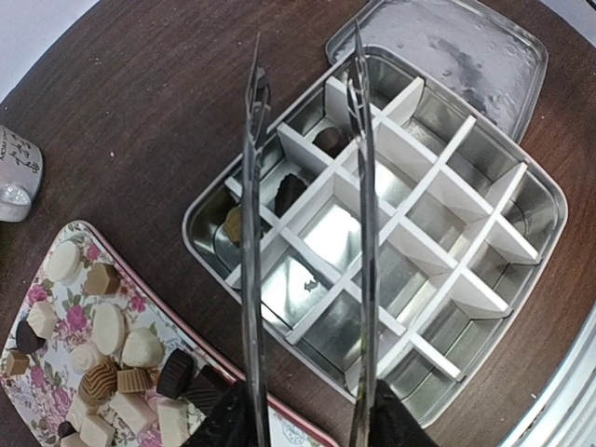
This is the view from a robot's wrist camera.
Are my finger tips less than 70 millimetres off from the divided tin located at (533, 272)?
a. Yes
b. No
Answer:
b
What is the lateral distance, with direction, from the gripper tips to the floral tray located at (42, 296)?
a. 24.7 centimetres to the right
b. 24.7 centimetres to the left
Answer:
b
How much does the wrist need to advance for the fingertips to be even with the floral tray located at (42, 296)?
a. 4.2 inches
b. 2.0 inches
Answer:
a
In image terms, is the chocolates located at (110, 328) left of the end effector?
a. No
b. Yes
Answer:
b
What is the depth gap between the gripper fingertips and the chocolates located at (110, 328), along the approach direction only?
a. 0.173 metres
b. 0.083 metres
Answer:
b
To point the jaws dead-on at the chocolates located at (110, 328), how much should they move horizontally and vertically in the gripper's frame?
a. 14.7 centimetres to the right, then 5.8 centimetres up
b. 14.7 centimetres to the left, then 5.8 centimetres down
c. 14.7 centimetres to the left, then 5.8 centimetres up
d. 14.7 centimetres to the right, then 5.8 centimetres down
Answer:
b
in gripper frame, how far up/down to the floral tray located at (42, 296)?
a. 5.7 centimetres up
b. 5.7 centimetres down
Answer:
b
